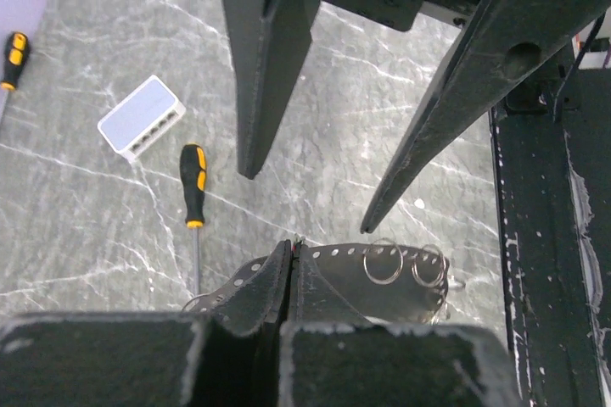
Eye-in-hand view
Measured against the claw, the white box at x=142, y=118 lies left.
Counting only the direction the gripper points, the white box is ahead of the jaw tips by 30.0 centimeters.
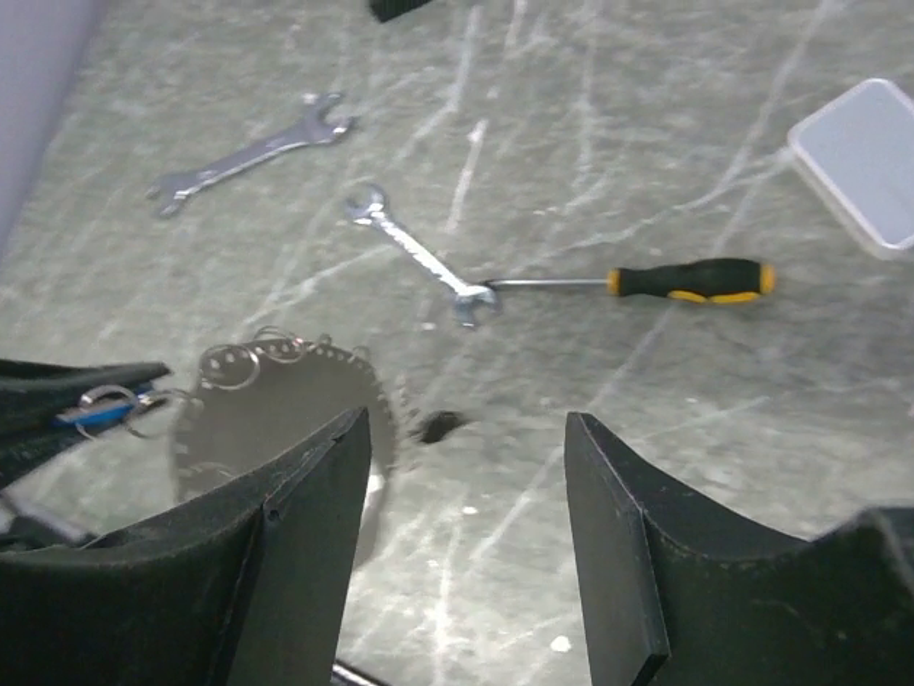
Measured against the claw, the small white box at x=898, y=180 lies right.
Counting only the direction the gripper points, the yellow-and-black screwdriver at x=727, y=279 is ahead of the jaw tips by 21.0 centimeters.
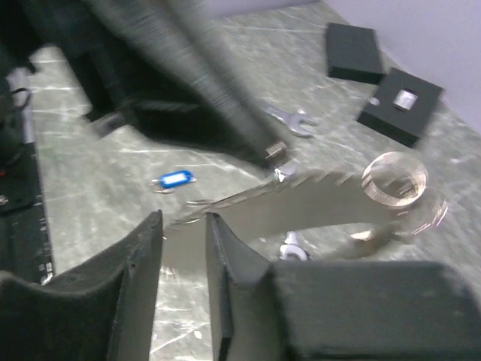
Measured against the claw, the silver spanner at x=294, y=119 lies right.
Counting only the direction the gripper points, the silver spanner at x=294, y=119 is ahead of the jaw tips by 34.7 centimeters.
